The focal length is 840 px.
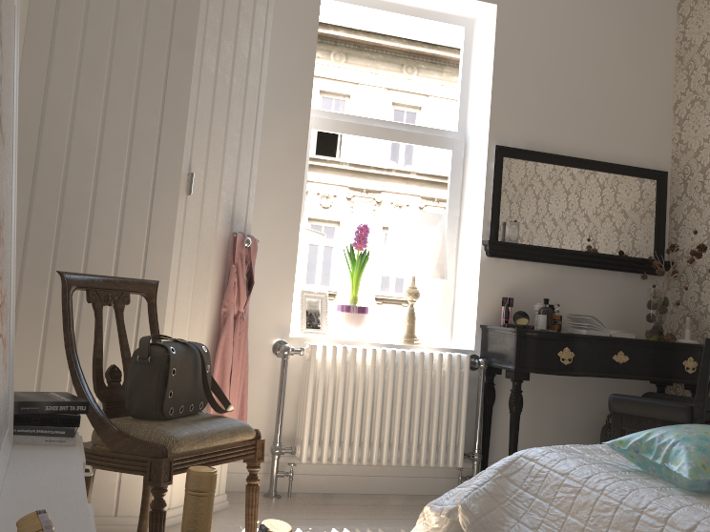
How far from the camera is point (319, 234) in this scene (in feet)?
13.7

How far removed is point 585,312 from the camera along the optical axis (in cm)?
445

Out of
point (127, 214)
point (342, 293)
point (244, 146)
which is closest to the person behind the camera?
point (127, 214)

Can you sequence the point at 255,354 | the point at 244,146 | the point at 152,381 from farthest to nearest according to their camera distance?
the point at 255,354, the point at 244,146, the point at 152,381

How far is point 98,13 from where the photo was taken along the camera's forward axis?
3019 mm

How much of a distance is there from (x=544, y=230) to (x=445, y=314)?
672 millimetres

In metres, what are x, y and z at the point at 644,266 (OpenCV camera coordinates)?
(1.53, 0.00, 4.52)

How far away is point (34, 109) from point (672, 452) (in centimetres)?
232

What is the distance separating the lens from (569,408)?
4.40 meters

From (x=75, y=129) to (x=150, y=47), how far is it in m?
0.42

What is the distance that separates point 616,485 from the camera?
2.11 m

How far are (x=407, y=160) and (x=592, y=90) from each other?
1.08 m

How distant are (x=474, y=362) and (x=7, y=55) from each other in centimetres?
282

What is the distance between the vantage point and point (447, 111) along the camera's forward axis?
4517mm

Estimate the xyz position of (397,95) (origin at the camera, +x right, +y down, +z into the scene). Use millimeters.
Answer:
(226, -905, 4423)

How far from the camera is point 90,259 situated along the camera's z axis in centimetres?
300

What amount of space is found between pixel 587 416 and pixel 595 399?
10cm

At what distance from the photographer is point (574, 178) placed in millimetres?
4438

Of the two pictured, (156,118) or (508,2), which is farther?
(508,2)

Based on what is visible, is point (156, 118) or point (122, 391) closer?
point (122, 391)

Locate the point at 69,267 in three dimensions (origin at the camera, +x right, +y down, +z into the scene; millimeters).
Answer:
(-1016, 4, 2979)

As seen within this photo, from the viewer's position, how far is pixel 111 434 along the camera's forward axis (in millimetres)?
2373
